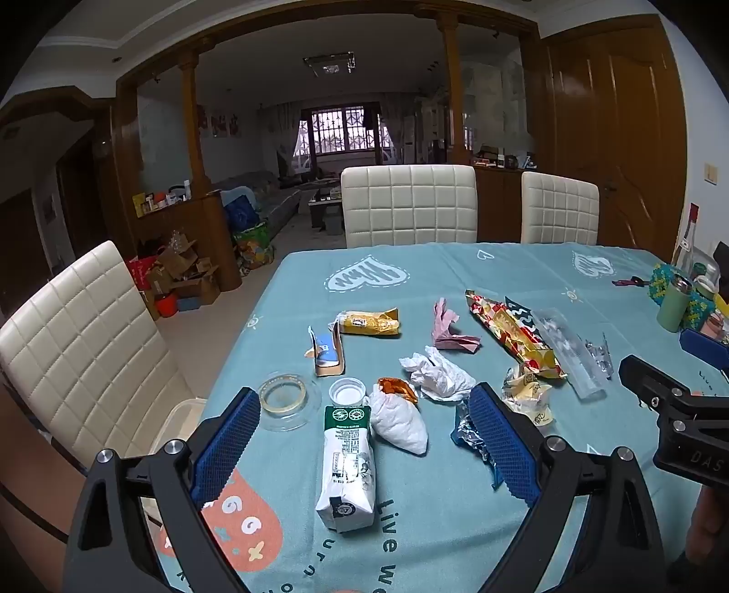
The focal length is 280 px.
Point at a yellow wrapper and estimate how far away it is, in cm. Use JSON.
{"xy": [353, 322], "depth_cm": 40.0}
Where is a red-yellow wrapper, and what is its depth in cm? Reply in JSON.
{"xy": [527, 346], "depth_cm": 32.9}
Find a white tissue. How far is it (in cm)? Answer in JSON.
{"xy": [441, 379], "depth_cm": 28.8}
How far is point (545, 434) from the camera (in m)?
0.23
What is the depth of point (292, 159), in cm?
520.4
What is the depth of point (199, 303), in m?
2.09
